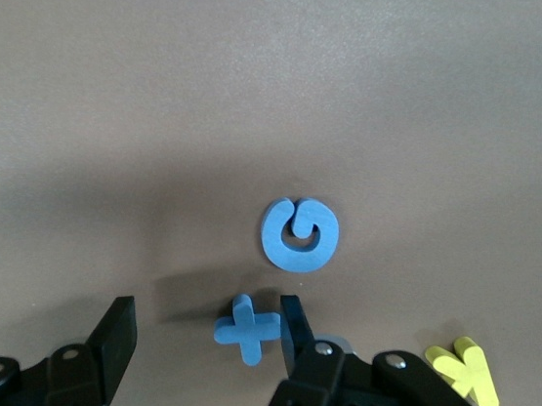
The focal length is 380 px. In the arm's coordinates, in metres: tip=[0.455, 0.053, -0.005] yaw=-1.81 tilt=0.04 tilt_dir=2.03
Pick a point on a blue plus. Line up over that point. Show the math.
Blue plus: at (245, 329)
Spot straight below the gripper: (207, 309)
Error right in the picture ≈ 0.017 m
Error up in the picture ≈ -0.006 m
Picture right, in the arm's axes = (cos(yaw), sin(yaw)) = (cos(-1.81), sin(-1.81)) = (-0.237, -0.972)
Picture up, in the arm's axes = (-sin(yaw), cos(yaw)) = (0.972, -0.237)
Move = error right · picture right + error up · picture up = 0.017 · (-0.237, -0.972) + (-0.006) · (0.972, -0.237) = (-0.010, -0.015) m
New position = tip + move = (0.455, 0.053) + (-0.010, -0.015) = (0.445, 0.038) m
Length of the move = √((-0.010)² + (-0.015)²) = 0.018 m
Lined up before the move (within 0.02 m)? 0.018 < 0.02, so yes
